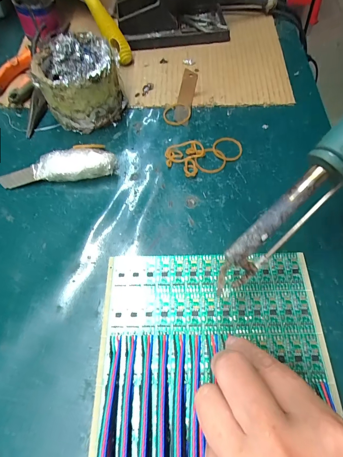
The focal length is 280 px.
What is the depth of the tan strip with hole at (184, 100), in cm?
33.5
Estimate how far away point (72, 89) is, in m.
0.263
